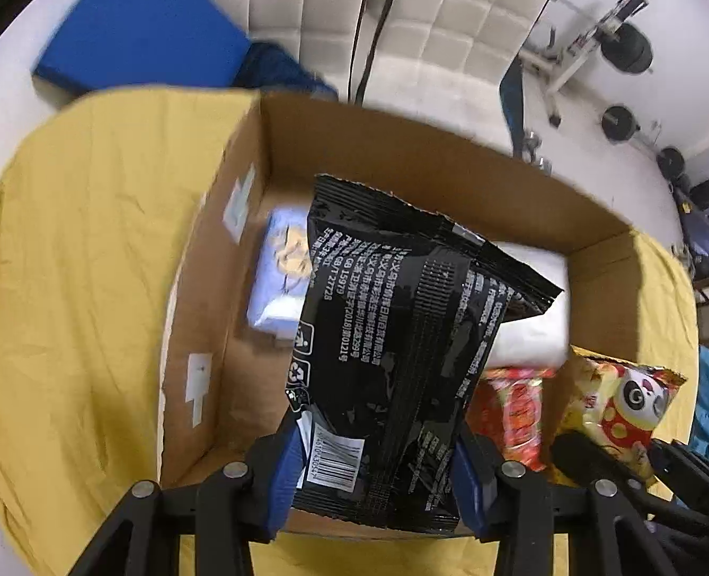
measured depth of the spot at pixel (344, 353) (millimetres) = 94
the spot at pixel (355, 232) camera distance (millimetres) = 107
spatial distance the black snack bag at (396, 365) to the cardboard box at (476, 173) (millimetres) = 194
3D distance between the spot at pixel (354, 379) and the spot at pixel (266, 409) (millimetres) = 180
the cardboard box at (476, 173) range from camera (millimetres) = 225
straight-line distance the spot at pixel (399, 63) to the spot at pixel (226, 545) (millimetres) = 1032
